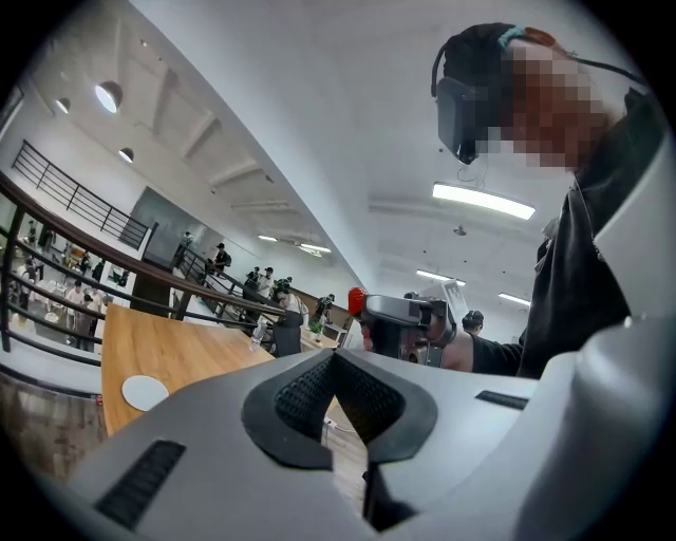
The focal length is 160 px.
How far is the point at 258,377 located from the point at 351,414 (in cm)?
6.5

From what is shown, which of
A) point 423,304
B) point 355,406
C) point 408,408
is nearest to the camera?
point 408,408

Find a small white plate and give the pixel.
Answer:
(144,391)

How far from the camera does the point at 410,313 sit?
0.666 feet

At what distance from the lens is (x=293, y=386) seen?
0.219 feet

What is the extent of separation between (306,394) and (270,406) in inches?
1.19

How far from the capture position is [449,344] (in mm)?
220

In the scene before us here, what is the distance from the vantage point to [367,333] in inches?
9.43

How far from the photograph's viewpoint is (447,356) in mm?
219

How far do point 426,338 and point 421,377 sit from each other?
197 mm

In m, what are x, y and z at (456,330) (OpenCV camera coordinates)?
(0.196, 0.095, 0.216)

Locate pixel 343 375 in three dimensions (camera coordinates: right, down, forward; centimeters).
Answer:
(0.5, 6.7, 9.3)

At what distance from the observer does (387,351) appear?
0.23 m

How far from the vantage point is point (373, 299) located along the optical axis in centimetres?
19.9

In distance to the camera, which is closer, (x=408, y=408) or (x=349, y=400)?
(x=408, y=408)

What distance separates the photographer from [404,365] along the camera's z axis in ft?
0.25

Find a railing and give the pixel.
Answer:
(83, 253)

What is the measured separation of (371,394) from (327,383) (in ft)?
0.11

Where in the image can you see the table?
(190, 359)
